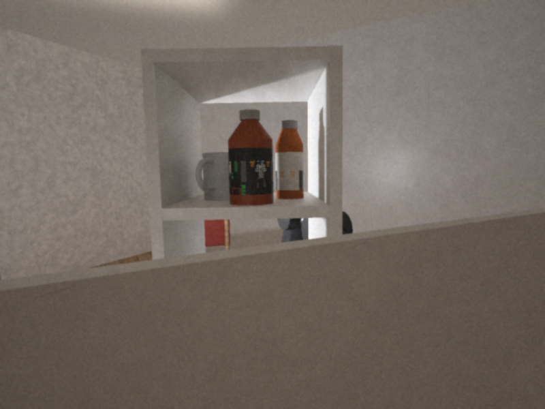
Q1. In this picture, how far from the camera is the bottle @ (251,162), in m? No need to be exact.
A1. The camera is separated from the bottle @ (251,162) by 0.48 m.

Q2. What distance is there between the bottle @ (251,162) and the surface at (248,86), in m? No need to be exact.
A2. The direct distance between the bottle @ (251,162) and the surface at (248,86) works out to 0.18 m.

Q3. Which object has the greater depth, the surface at (380,354) or the surface at (248,86)?
A3. Of the pair the surface at (380,354) and the surface at (248,86), the one farther out is the surface at (248,86).

